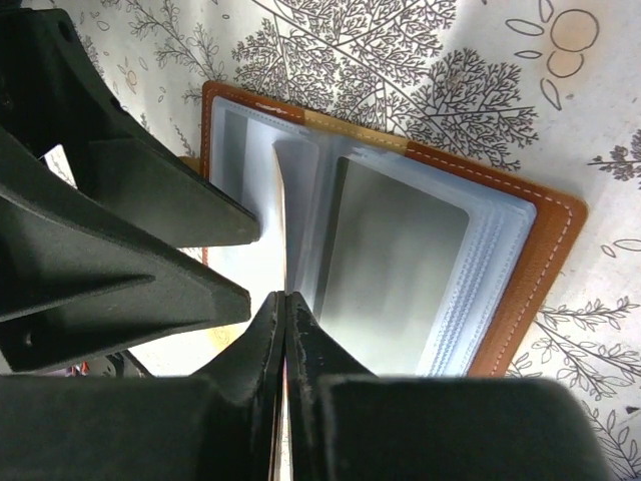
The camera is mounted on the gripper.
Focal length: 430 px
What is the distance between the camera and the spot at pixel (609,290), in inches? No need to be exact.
That's 5 inches.

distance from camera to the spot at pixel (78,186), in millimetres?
That's 177 millimetres.

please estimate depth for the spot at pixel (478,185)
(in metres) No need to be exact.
Estimated at 0.14 metres.

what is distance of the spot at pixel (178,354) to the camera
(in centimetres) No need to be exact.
Estimated at 31 centimetres.

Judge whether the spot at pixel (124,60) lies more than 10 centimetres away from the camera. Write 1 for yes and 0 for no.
1

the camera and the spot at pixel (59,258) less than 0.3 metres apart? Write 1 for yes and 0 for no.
1

